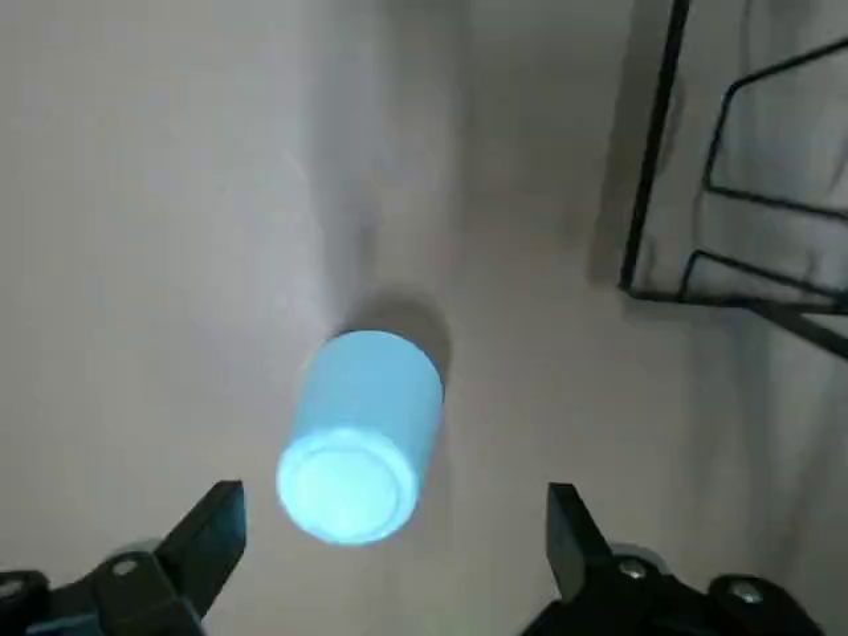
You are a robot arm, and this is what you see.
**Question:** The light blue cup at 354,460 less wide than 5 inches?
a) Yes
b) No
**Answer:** a

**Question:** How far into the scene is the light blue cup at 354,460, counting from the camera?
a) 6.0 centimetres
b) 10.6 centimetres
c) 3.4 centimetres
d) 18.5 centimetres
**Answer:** d

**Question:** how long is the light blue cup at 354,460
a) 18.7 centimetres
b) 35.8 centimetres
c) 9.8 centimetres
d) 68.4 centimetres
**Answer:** c

